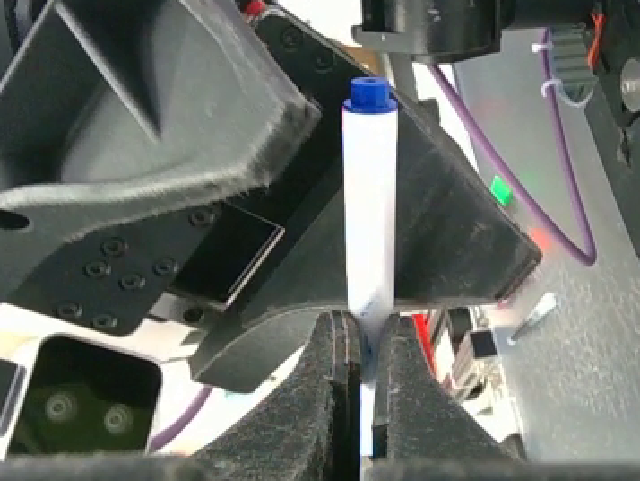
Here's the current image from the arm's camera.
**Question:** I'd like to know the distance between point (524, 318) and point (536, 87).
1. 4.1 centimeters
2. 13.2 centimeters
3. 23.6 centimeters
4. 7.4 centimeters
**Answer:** 3

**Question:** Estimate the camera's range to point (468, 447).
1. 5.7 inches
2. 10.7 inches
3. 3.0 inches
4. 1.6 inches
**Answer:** 3

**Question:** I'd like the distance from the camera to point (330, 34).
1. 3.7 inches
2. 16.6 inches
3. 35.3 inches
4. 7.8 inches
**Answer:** 2

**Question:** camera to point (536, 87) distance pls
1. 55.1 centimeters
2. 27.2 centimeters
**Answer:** 1

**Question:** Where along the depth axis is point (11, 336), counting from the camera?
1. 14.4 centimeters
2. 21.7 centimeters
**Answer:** 2

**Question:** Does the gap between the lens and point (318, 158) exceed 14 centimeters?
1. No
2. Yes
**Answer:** 2

